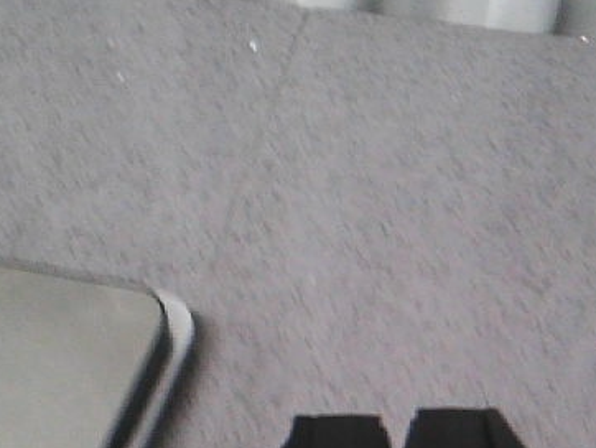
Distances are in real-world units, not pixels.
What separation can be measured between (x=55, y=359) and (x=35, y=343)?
0.012 m

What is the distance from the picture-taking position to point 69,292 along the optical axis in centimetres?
35.5

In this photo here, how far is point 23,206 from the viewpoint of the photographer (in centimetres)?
44.0

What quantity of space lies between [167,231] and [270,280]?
0.208 ft

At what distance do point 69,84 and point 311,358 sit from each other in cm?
24.3

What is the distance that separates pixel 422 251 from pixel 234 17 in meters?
0.230

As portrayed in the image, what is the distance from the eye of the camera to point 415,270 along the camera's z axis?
1.331ft

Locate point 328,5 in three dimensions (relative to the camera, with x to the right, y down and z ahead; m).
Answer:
(0.021, -0.149, 0.561)

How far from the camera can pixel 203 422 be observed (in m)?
0.353

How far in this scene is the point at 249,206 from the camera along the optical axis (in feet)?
1.435

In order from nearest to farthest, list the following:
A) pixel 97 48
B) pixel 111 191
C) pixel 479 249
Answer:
pixel 479 249 → pixel 111 191 → pixel 97 48

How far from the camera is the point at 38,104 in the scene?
49.6 cm

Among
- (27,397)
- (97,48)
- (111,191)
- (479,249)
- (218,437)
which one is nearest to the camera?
(27,397)

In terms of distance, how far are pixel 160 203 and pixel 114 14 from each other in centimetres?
17.7

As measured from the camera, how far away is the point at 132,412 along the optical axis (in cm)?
32.3

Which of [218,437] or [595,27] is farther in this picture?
[595,27]

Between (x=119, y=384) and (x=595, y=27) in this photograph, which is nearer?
(x=119, y=384)

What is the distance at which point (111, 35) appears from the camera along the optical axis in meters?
0.540

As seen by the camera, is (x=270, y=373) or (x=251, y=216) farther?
(x=251, y=216)

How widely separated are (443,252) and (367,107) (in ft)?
0.391

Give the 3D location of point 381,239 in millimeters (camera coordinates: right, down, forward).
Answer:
(43, 8, 420)

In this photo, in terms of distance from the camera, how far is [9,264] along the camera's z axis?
14.41 inches

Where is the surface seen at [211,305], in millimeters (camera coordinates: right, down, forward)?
(-41, 39, 394)
